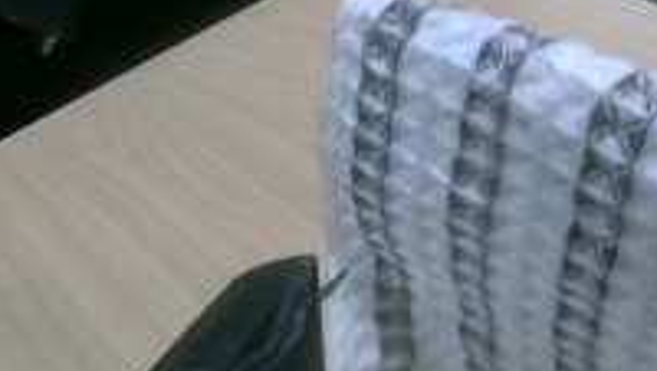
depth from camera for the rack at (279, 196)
Not in view

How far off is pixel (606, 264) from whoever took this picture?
About 158 mm

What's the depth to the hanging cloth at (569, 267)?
About 169 mm

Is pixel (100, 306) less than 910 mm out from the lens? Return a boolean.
True

